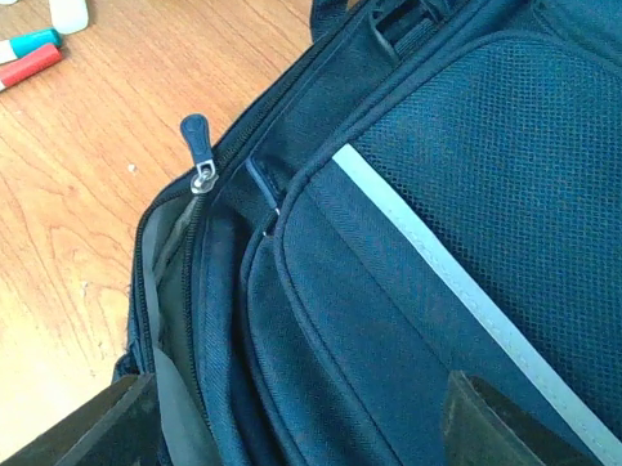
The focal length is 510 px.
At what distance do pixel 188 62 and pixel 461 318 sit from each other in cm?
23.5

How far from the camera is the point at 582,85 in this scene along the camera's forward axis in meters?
0.194

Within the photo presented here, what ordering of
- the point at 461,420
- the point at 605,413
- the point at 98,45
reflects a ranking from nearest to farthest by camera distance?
the point at 461,420 → the point at 605,413 → the point at 98,45

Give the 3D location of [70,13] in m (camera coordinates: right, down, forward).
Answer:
(-0.162, -0.148, 0.329)

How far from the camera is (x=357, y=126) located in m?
0.203

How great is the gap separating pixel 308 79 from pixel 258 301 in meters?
0.111

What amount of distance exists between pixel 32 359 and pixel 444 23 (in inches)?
10.21

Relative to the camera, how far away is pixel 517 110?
0.645ft

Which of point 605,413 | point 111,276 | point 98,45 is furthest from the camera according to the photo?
point 98,45

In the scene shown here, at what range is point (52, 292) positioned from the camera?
268 millimetres

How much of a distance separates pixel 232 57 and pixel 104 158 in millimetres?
100

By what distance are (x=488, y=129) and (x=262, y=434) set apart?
0.469ft

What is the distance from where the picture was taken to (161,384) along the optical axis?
7.61 inches

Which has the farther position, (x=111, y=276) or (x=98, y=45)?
(x=98, y=45)

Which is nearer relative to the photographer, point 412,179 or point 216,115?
point 412,179

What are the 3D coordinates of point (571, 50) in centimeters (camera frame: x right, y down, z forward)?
(10.3, -7.3, 20.1)

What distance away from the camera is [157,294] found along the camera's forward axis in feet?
0.684

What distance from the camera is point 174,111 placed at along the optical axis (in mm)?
302

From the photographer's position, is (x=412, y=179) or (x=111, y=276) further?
(x=111, y=276)

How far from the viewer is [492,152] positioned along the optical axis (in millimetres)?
192

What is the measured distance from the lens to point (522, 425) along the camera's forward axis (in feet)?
0.243

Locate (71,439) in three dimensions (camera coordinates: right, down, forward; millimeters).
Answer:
(-33, 28, 68)

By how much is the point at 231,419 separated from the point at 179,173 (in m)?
0.153
